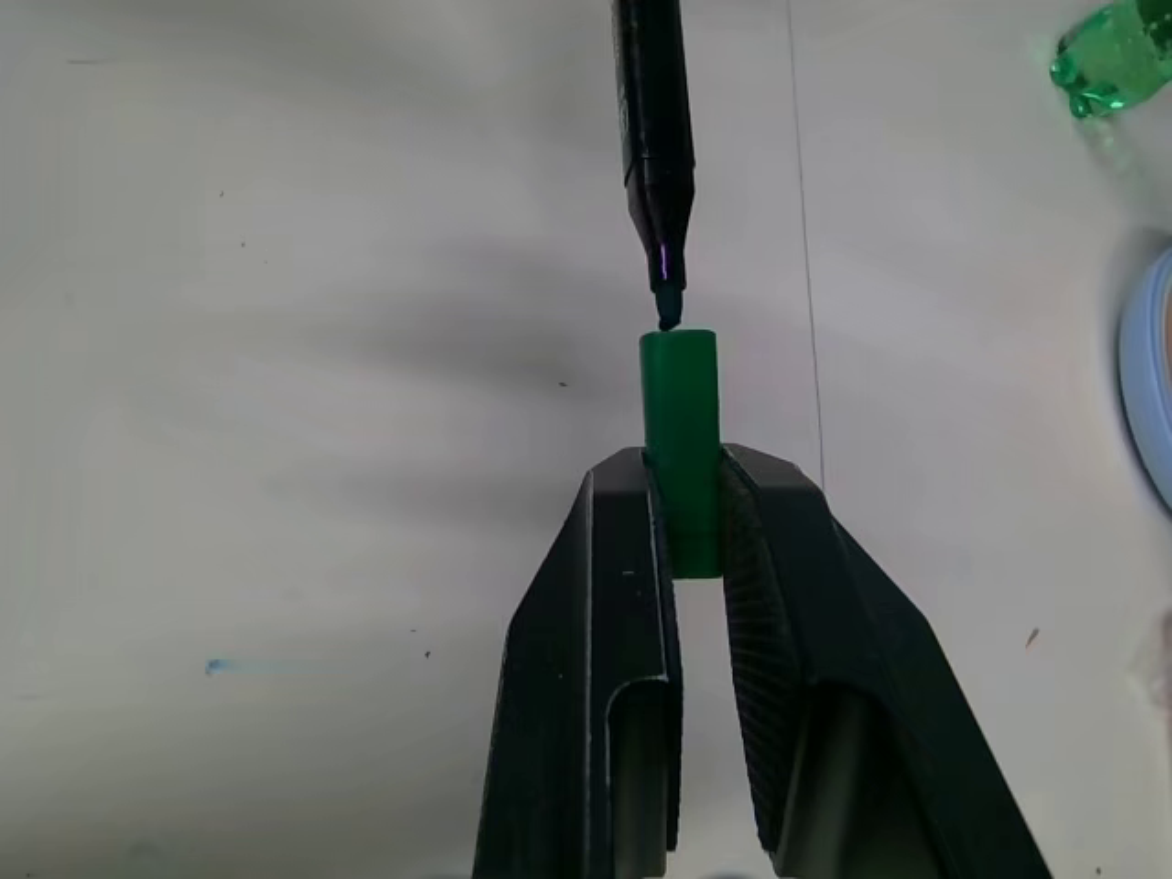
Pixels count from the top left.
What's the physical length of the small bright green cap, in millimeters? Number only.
33
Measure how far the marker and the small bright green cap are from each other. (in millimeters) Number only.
49
